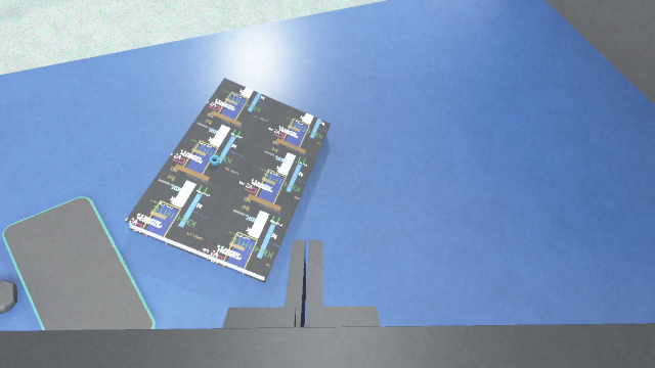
Operator: Need depth of the nut near [214, 157] from the camera. In inches, please. No need to be exact. Leave out the unit.
Robot: 16
Operator: In this picture, how far from the camera is the phone near [75, 271]? In inches, please. No need to be exact. Leave out the unit.
Robot: 14
Operator: farther from camera: the surface at [221, 123] or the surface at [47, 207]?
Robot: surface at [221, 123]
Operator: depth of the book near [235, 190]
In inches, please. No need to be exact. Leave out the unit.
Robot: 16
Operator: what depth is the surface at [146, 15] at
In inches, please. No need to be exact. Leave out the unit.
Robot: 63
Operator: What's the range from the camera to the surface at [146, 64]? In inches, please. No need to be exact. Leave out the unit.
Robot: 19
Operator: Nearer to camera: the surface at [614, 63], or the surface at [329, 31]?
Robot: surface at [329, 31]
